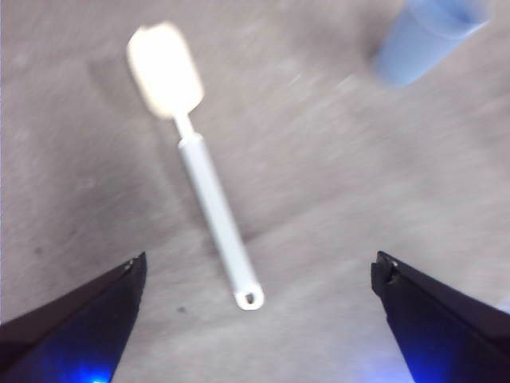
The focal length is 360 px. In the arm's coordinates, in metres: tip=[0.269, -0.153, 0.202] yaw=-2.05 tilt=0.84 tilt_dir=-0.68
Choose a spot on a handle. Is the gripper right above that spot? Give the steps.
Handle: at (249, 293)
Going straight down, the gripper lands at: (213, 325)
Error right in the picture ≈ 0.029 m
Error up in the picture ≈ 0.026 m
Picture right, in the arm's axes = (cos(yaw), sin(yaw)) = (cos(-2.05), sin(-2.05)) = (-0.461, -0.887)
Picture up, in the arm's axes = (-sin(yaw), cos(yaw)) = (0.887, -0.461)
Move = error right × picture right + error up × picture up = 0.029 × (-0.461, -0.887) + 0.026 × (0.887, -0.461) = (0.010, -0.038) m
Goal = tip + move = (0.269, -0.153) + (0.010, -0.038) = (0.279, -0.191) m
Distance to move = √(0.010² + (-0.038)²) = 0.039 m
Lined up (within 0.02 m)? 0.039 ≥ 0.02, so no
